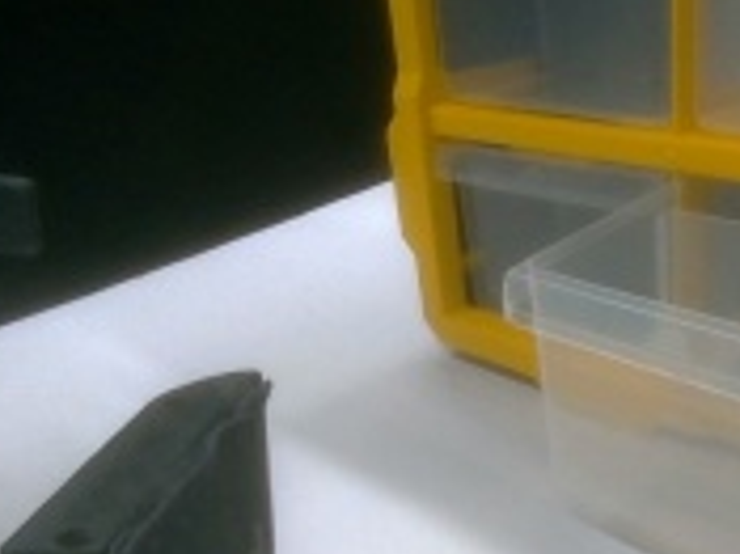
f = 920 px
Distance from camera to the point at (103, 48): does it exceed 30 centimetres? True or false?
true
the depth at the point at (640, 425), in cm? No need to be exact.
about 25 centimetres
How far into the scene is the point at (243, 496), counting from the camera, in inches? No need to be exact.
about 3 inches
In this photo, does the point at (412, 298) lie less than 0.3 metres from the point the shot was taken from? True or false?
false
